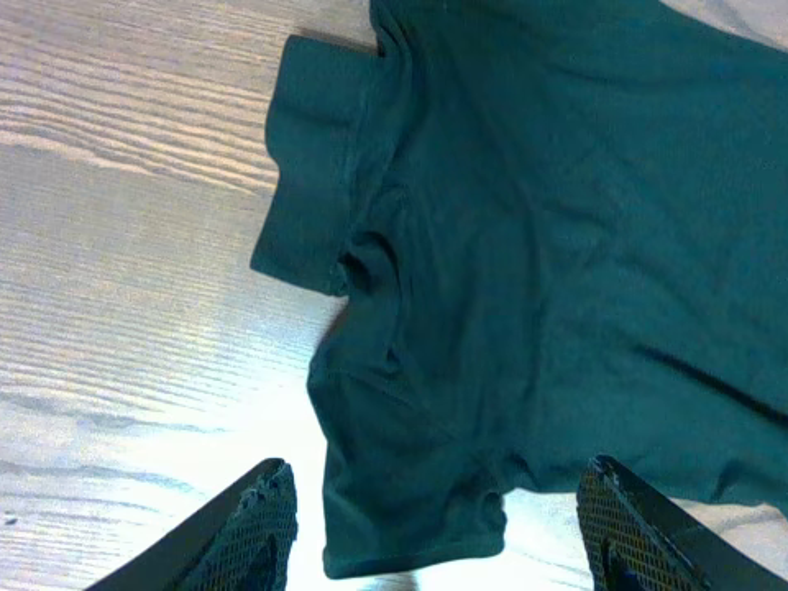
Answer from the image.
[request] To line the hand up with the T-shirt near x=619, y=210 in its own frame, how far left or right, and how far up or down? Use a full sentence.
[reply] To center the T-shirt near x=619, y=210 on the tool axis, the gripper moves 6.0 inches to the right and 2.4 inches down.
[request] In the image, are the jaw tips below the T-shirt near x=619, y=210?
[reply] Yes.
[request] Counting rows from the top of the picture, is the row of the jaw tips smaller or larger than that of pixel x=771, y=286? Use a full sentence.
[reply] The row number is larger for the jaw tips.
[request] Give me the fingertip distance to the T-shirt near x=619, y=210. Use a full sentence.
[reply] The straight-line distance between the gripper tips and the T-shirt is 15.6 inches.
